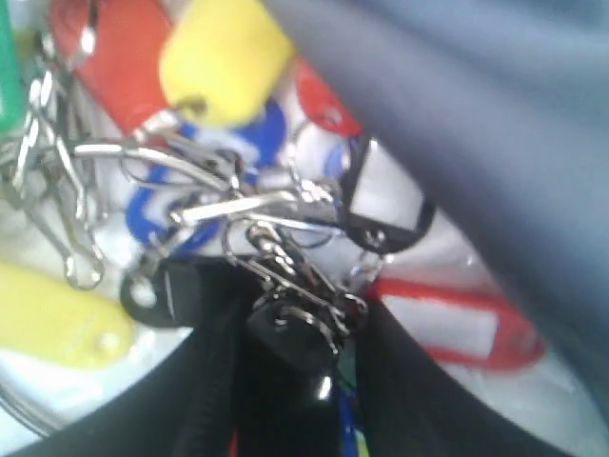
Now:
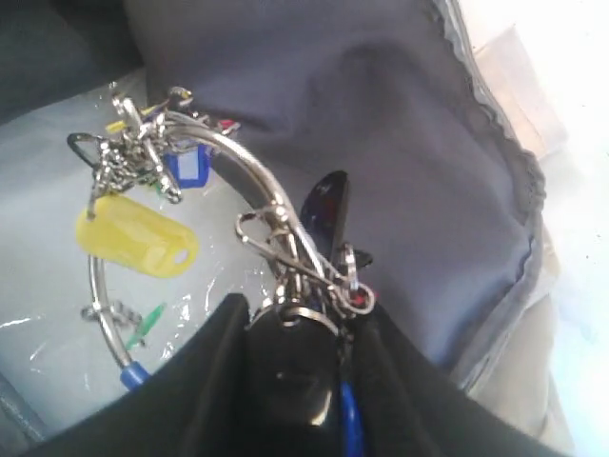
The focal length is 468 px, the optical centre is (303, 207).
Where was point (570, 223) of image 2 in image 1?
out of view
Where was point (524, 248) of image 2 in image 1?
out of view
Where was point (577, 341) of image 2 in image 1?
out of view
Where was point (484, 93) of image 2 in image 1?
out of view
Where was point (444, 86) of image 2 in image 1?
out of view
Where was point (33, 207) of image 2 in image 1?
out of view
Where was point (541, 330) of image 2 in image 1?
out of view
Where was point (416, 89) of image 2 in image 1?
out of view
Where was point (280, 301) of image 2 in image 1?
moved
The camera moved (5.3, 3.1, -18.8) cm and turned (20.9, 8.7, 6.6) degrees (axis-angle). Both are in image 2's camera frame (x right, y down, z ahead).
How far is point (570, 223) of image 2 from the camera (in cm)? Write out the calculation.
Match in image 1: out of view, so can't triangulate
Estimated depth: about 39.5 cm
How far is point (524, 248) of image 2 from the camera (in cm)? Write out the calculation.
Match in image 1: out of view, so can't triangulate
Estimated depth: about 27.6 cm
